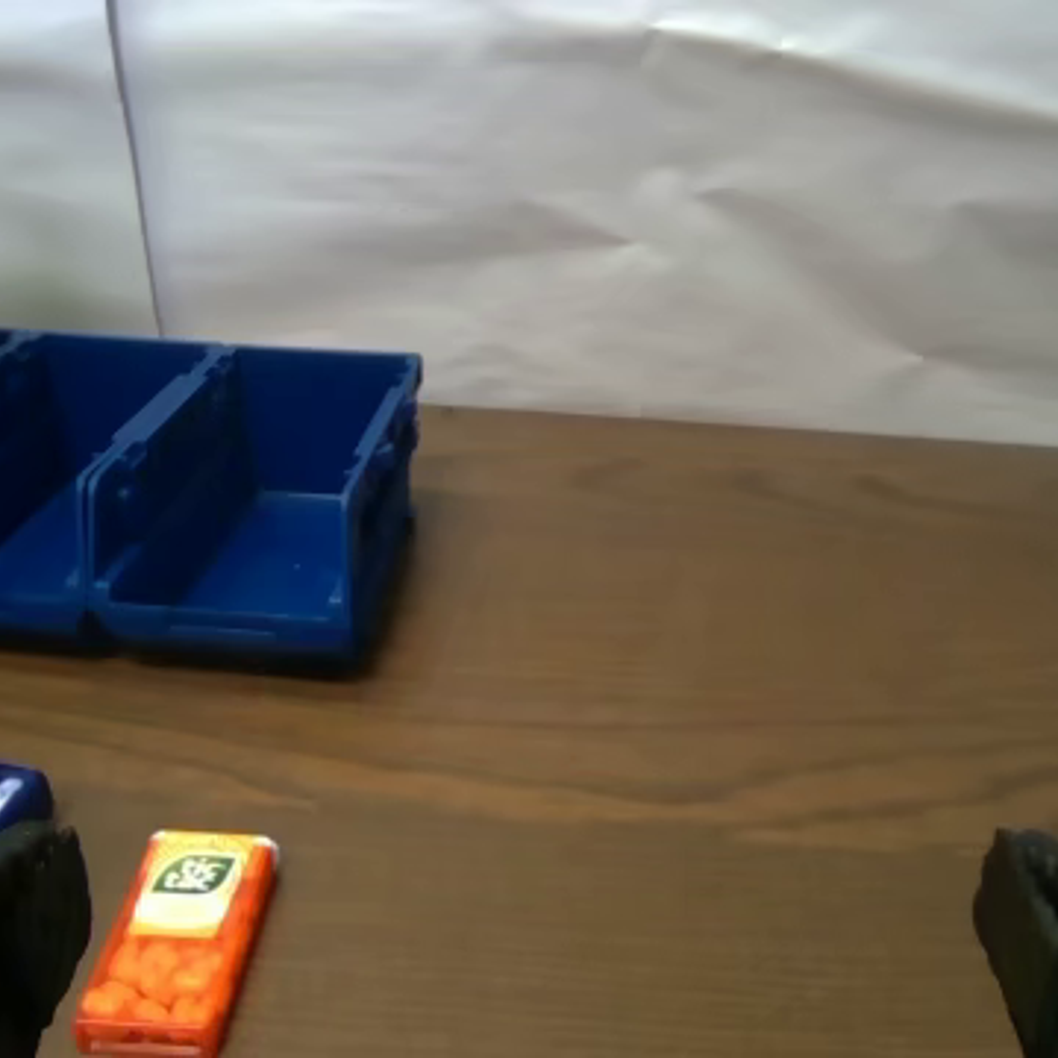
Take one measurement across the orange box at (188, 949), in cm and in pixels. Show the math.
Actual span: about 3.8 cm
Edge pixels: (115, 926), (243, 967)
Span in the image = sqrt((243 - 115)^2 + (967 - 926)^2) = 134 px
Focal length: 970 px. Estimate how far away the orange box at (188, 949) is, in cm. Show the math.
Depth = focal length * actual span / span in the image = 970 * 3.8 / 134 = 27.5 cm
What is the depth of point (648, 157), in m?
0.53
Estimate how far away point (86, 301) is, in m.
0.59
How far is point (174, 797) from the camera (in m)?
0.33
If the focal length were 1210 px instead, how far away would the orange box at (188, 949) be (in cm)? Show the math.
Depth = focal length * actual span / span in the image = 1210 * 3.8 / 134 = 34.3 cm
